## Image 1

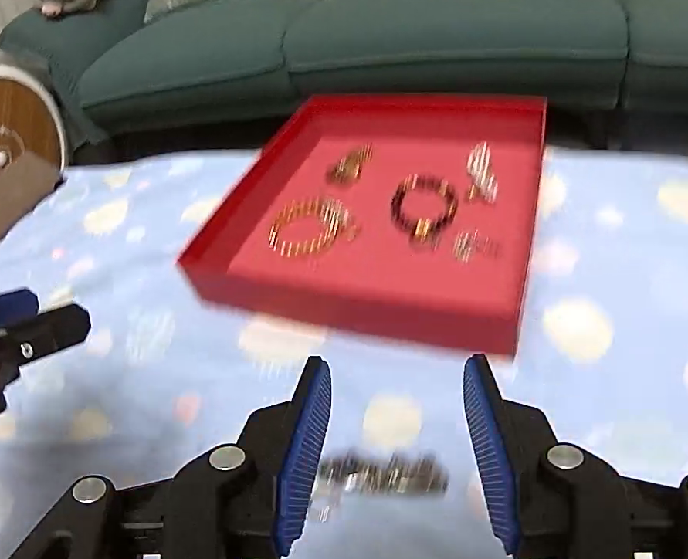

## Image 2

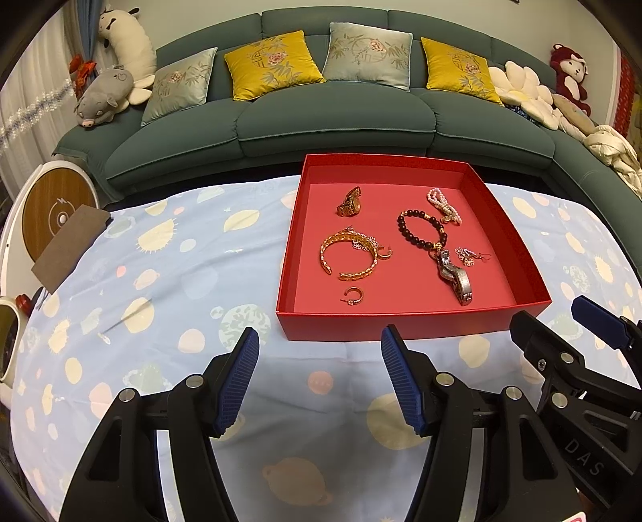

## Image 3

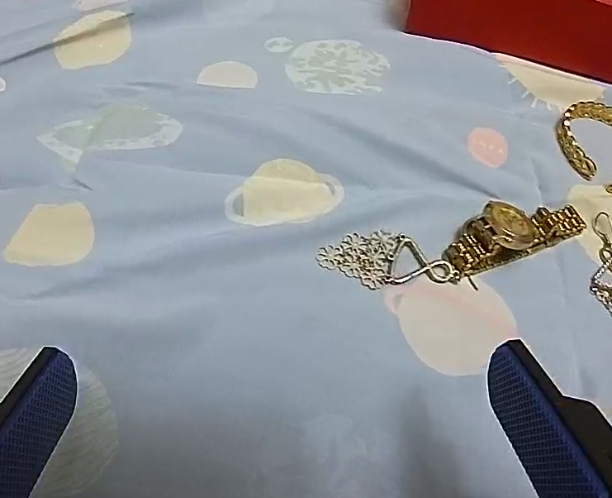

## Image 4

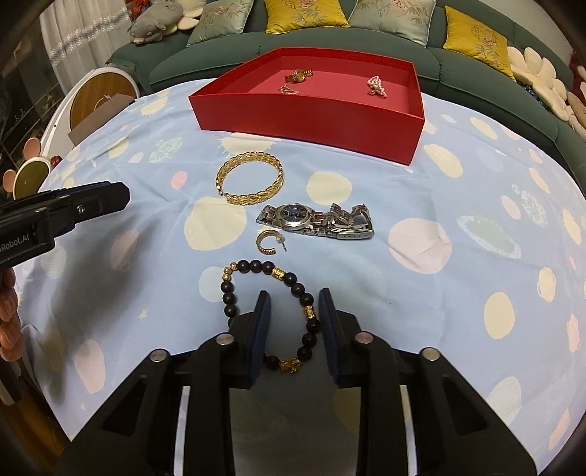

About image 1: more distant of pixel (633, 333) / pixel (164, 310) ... pixel (164, 310)
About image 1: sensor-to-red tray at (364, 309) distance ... 28.3 cm
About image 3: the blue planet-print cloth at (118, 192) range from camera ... 18.7 cm
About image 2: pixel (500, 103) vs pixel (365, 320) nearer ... pixel (365, 320)
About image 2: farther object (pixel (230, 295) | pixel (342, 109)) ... pixel (342, 109)
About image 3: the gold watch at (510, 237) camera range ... 17.4 cm
